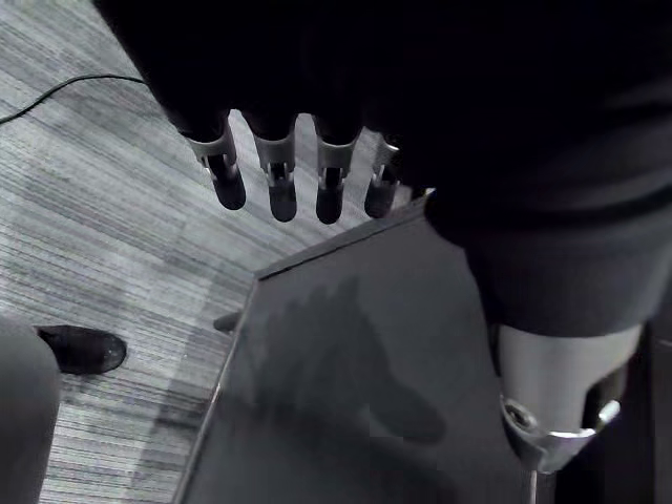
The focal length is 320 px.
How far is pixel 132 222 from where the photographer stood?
0.578 m

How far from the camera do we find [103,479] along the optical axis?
0.495 metres

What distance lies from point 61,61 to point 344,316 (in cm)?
70.9

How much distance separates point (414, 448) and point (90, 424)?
0.577 metres

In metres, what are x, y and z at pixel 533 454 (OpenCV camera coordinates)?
(0.045, 0.046, 0.076)

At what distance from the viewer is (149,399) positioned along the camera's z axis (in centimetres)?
54.4

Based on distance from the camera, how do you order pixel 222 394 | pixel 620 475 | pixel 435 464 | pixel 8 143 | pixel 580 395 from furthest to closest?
pixel 8 143
pixel 222 394
pixel 435 464
pixel 620 475
pixel 580 395

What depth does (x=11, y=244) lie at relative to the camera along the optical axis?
0.484m

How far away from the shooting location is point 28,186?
50.6 cm

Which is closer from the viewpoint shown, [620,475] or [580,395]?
[580,395]

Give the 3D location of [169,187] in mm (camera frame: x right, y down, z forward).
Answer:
(-342, -144, 618)

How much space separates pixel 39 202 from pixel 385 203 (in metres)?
0.631

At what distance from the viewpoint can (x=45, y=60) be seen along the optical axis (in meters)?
0.537

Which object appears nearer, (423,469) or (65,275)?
(423,469)

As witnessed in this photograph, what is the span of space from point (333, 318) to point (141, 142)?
1.905 ft

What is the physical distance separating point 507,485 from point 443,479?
2.9 centimetres

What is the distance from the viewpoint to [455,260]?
0.184 meters

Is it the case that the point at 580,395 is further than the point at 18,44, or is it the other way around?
the point at 18,44

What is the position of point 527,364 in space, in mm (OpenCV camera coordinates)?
(37, 21, 65)

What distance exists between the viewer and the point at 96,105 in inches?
22.38

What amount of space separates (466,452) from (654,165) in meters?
0.135

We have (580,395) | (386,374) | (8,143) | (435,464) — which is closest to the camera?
(580,395)

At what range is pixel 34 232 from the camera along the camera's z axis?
502 mm
